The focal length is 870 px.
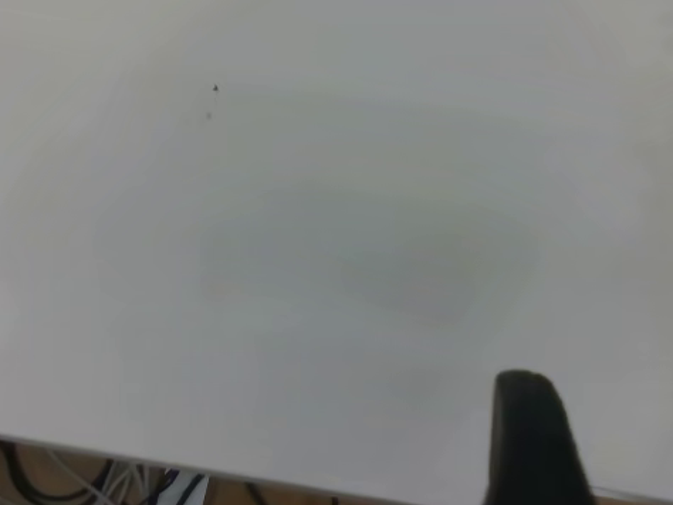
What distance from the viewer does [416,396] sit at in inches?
19.31

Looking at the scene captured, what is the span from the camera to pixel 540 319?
0.507 metres

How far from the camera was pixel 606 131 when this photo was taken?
559mm

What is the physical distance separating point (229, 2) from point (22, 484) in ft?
4.066

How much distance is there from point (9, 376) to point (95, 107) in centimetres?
18.1

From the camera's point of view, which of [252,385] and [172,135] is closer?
[252,385]

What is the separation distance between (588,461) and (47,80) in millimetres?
411

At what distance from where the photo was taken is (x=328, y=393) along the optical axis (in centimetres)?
49.2

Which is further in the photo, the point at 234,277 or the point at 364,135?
the point at 364,135

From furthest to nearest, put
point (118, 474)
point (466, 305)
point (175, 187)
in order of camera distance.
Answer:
point (118, 474) → point (175, 187) → point (466, 305)

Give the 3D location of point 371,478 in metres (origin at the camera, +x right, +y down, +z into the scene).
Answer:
(0.019, 0.123, 0.473)

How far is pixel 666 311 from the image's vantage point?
50.8cm

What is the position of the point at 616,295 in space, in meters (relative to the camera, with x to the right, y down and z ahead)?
(0.167, 0.026, 0.513)

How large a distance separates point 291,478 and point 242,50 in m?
0.285

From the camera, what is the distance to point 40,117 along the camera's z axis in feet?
1.864

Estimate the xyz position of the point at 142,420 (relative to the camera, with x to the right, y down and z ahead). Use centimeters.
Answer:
(-10.6, 9.3, 48.8)

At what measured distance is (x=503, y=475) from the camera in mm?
97

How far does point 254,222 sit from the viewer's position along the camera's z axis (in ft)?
1.759

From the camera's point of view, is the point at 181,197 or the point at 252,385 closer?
the point at 252,385

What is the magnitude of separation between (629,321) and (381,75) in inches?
8.86

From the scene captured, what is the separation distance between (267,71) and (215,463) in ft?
0.844

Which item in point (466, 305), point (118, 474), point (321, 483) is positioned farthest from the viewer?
point (118, 474)

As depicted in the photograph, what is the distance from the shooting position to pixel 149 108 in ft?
1.869
